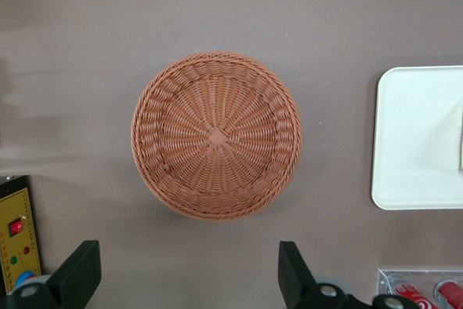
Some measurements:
forward gap from the gripper tips along the tool axis to the basket at 217,134: 41 centimetres
offset from gripper axis to the basket at 217,134: right: 2 centimetres and up: 1 centimetre
